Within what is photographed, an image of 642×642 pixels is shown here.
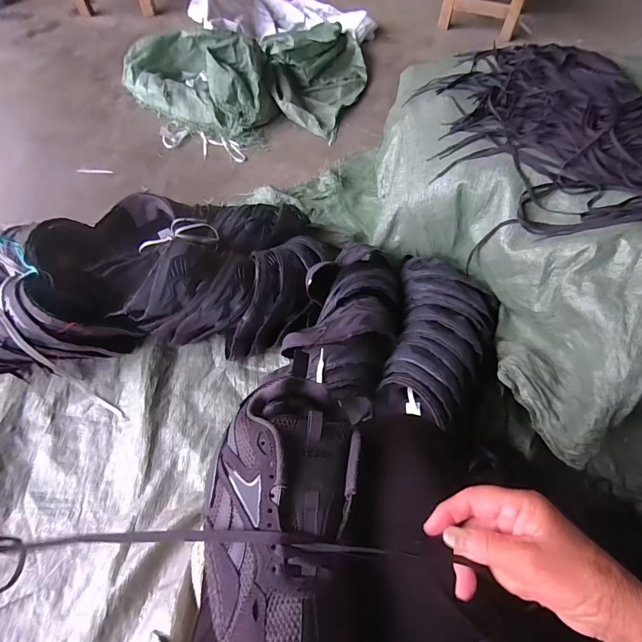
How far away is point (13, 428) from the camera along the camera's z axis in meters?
0.760

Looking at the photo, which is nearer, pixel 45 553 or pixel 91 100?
pixel 45 553

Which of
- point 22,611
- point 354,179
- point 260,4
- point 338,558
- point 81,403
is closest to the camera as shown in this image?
point 338,558

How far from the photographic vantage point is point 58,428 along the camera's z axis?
30.33 inches

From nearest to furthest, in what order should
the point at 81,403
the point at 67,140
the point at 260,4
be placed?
the point at 81,403 < the point at 67,140 < the point at 260,4

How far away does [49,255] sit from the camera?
0.790m

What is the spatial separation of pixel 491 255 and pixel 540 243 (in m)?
0.088

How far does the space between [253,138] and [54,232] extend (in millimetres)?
650

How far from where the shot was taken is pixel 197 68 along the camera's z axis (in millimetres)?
1410

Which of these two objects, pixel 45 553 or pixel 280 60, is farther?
pixel 280 60

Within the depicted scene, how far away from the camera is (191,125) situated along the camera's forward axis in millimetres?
1233

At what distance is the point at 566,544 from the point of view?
25.8 cm

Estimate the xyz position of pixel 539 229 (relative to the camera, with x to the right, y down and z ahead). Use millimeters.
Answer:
(369, -154, 657)

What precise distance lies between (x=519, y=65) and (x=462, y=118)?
155 millimetres

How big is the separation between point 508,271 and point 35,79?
5.477ft

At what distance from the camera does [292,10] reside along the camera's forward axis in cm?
162.6

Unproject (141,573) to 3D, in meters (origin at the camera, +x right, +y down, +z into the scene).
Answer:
(-0.296, 0.416, 0.639)

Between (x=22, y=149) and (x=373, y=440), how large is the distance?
1.431 m

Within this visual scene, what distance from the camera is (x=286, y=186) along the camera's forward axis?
1.090 metres

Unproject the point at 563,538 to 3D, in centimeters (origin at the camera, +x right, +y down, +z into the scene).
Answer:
(16.3, 14.6, 26.1)

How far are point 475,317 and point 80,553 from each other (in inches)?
32.12

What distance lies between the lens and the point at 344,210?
104.0cm

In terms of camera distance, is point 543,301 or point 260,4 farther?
point 260,4
